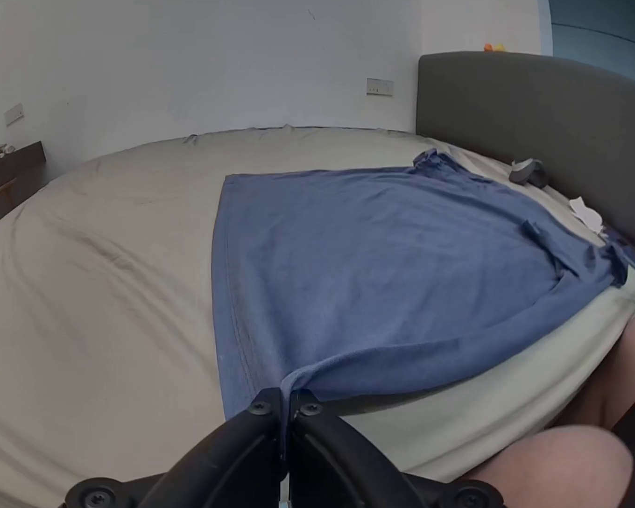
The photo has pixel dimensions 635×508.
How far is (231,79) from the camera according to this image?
3.672ft

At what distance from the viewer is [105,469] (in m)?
0.088

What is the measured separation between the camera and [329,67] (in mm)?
1219

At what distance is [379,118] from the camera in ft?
4.733

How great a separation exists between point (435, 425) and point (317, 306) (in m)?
0.134

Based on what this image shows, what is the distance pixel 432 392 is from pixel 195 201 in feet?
1.434

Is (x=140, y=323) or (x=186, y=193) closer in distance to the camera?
(x=140, y=323)

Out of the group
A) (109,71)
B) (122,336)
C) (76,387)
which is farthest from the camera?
(109,71)

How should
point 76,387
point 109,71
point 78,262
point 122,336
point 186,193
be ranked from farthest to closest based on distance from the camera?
1. point 109,71
2. point 186,193
3. point 78,262
4. point 122,336
5. point 76,387

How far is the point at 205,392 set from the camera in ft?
0.492

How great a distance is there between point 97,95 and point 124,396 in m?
1.569

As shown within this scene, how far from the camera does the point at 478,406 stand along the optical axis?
0.485 feet

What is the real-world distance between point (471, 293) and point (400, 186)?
0.940 feet

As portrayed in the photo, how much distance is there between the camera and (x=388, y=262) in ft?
0.931

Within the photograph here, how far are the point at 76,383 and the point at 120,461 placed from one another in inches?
3.29

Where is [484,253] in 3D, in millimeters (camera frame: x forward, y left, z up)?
(309, -219, 4)

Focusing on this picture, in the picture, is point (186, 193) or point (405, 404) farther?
point (186, 193)

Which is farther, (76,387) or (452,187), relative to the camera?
(452,187)

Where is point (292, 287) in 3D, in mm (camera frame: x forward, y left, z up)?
(245, 23, -31)

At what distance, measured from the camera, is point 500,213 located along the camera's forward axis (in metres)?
0.419

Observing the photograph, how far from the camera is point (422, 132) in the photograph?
1.422 meters

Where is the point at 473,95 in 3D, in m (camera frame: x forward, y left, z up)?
(0.973, -0.741, 0.735)

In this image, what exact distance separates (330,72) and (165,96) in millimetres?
869
